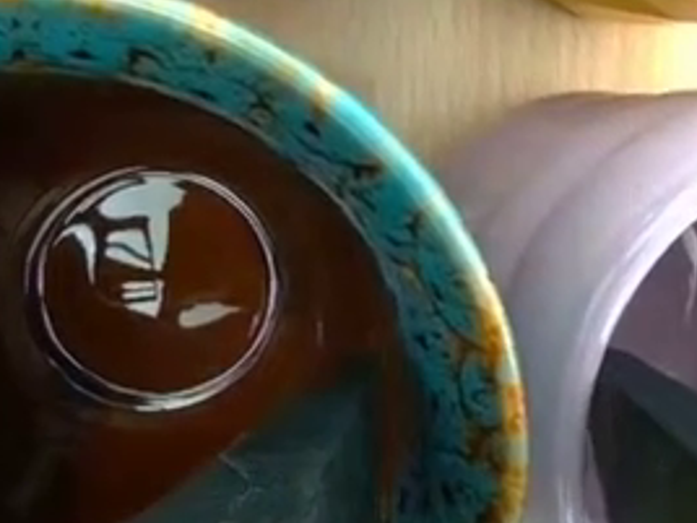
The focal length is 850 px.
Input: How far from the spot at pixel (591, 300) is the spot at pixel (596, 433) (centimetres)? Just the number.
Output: 1.6
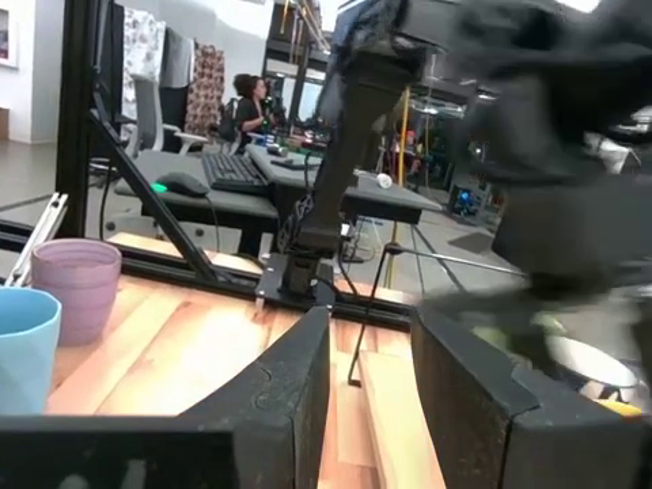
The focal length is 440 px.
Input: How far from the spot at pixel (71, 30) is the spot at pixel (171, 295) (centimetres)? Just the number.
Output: 38.2
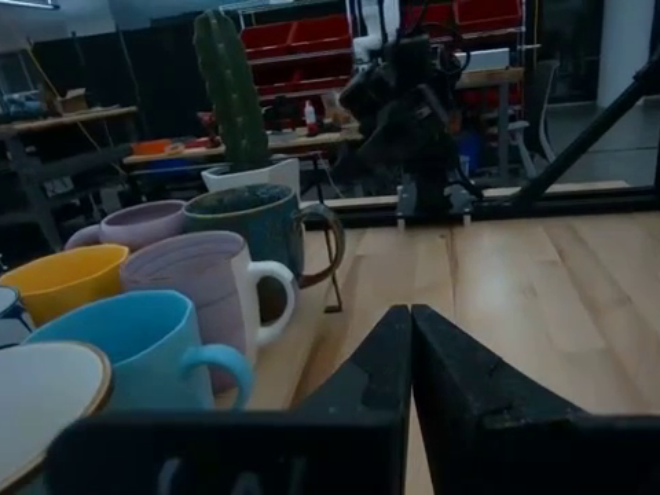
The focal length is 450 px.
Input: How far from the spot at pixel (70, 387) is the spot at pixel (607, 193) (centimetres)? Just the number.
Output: 74.6
